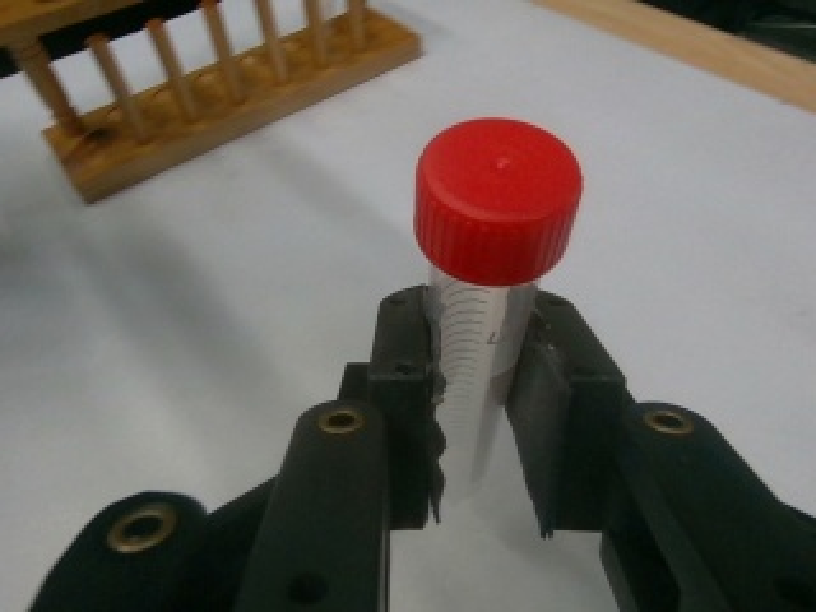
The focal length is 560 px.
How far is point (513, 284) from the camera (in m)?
0.06
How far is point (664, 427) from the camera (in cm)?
7.0
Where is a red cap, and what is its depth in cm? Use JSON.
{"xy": [498, 169], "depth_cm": 5.6}
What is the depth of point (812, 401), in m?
0.21
